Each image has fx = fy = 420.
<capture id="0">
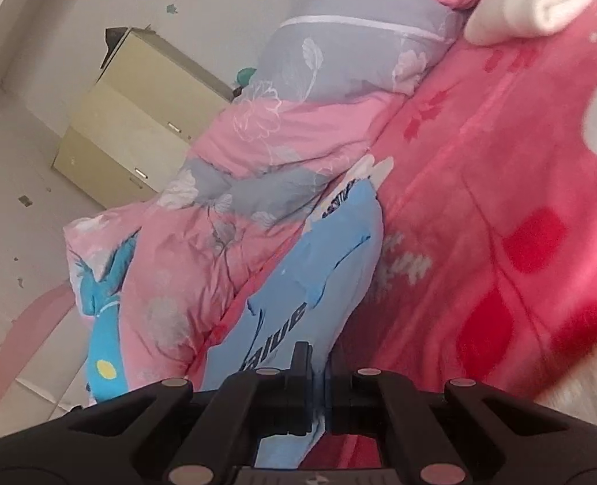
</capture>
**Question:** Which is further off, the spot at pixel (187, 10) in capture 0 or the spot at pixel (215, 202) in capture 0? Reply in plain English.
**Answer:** Looks like the spot at pixel (187, 10) in capture 0.

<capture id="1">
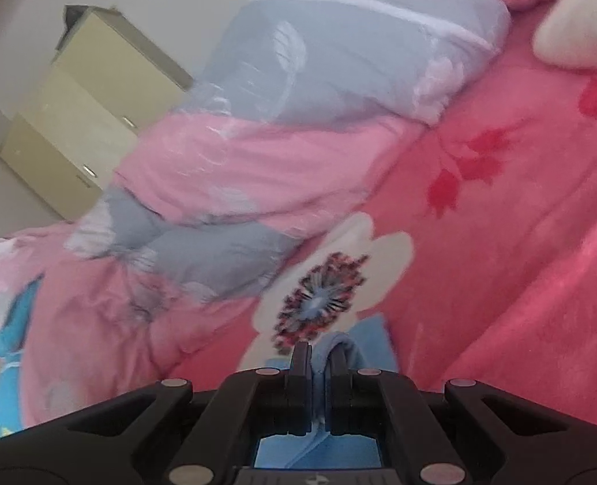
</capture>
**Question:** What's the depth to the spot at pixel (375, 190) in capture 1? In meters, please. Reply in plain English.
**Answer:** 0.5 meters, roughly.

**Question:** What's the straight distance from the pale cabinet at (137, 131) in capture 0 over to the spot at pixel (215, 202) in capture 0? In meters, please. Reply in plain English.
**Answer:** About 1.8 meters.

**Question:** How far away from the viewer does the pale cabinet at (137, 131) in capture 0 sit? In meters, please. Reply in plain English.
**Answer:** Somewhere near 2.3 meters.

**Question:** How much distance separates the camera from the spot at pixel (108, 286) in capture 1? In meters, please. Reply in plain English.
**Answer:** It's 0.6 meters away.

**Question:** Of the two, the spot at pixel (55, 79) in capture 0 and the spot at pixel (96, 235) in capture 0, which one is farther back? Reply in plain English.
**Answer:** The spot at pixel (55, 79) in capture 0, by depth.

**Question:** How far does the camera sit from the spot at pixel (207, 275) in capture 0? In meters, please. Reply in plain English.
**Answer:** I'd say 0.8 meters.

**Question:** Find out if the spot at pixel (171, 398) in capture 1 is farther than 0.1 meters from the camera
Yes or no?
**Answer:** No

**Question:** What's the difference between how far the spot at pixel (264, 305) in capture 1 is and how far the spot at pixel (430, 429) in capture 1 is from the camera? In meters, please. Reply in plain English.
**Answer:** Approximately 0.5 meters.

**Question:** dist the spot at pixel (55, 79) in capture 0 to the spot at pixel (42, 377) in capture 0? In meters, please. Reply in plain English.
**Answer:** It comes to 2.2 meters.

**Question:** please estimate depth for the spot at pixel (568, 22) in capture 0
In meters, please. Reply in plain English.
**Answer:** Close to 0.4 meters.

